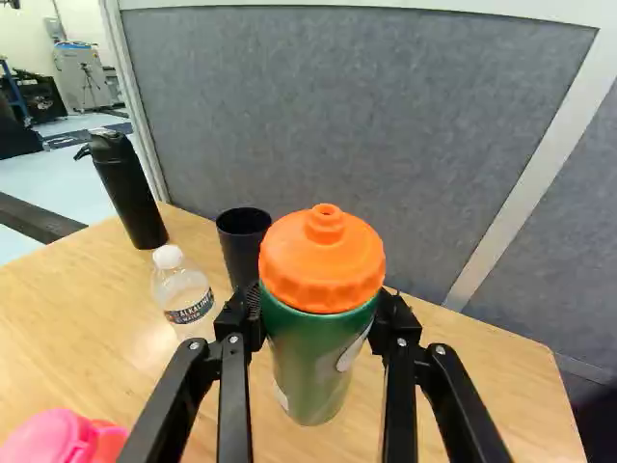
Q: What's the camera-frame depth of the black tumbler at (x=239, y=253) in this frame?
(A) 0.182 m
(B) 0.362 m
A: B
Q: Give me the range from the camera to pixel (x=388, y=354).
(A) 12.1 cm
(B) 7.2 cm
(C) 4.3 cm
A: A
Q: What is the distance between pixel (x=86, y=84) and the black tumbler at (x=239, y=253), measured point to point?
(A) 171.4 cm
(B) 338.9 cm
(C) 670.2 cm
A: C
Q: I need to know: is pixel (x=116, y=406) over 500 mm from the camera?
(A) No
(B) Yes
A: A
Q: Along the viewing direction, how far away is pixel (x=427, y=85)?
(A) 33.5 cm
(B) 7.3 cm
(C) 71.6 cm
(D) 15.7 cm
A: A
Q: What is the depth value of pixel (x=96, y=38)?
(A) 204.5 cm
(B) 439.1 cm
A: B
